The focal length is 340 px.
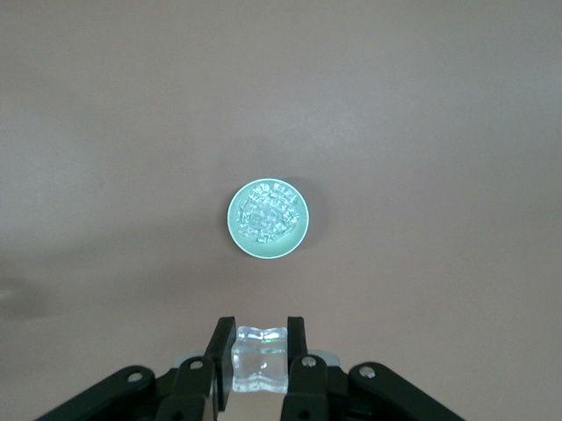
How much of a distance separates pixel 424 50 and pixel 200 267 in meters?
0.555

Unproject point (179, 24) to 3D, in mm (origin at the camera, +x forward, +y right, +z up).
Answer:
(568, -174, 315)

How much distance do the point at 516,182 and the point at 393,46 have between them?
0.338 m

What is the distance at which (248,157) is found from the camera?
60.1cm

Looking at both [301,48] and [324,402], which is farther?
[301,48]

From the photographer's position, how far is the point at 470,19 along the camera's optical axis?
1.912 feet

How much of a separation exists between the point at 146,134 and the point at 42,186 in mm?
207

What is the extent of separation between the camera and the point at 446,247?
63.5 cm

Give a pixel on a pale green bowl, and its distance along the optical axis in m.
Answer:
(235, 230), 0.577 m

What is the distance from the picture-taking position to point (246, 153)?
0.600 meters

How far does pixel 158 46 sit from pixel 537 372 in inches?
37.30

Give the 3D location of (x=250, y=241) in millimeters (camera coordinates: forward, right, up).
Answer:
(588, -56, -51)

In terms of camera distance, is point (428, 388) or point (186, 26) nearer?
point (186, 26)

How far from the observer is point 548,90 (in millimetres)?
603

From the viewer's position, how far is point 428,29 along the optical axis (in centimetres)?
58.3

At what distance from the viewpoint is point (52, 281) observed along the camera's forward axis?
618mm

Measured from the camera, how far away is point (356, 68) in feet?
1.925

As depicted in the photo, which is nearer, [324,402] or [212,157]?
[324,402]
